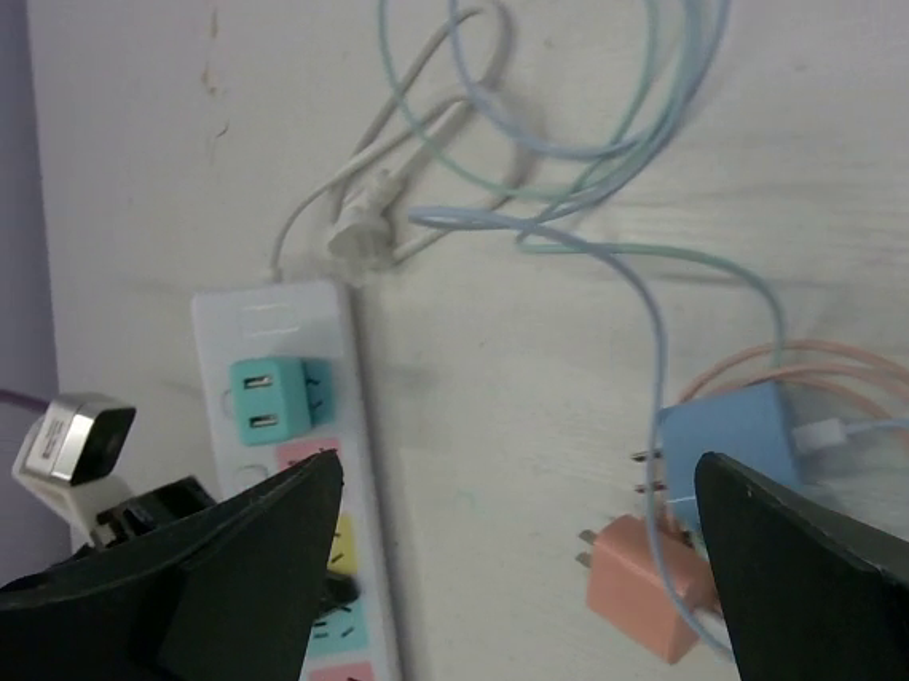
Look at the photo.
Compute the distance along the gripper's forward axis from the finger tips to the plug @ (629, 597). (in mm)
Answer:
About 12 mm.
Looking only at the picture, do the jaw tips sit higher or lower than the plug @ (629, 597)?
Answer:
Higher.
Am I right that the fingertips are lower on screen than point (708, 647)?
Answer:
No.
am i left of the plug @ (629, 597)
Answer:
Yes
